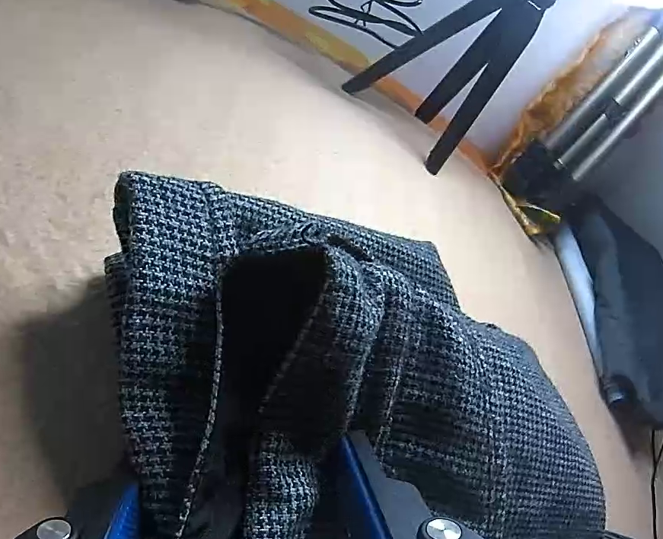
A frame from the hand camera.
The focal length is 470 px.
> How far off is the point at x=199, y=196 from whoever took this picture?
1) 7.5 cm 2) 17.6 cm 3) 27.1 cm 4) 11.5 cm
4
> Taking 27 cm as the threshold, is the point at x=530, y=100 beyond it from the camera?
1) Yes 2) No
1
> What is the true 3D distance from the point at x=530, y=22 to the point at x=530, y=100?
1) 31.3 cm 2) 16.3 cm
2
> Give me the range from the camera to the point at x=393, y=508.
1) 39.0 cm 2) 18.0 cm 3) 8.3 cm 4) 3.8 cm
3
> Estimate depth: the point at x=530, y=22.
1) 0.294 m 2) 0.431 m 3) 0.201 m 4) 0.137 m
1
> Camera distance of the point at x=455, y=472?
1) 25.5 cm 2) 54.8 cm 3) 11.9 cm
3
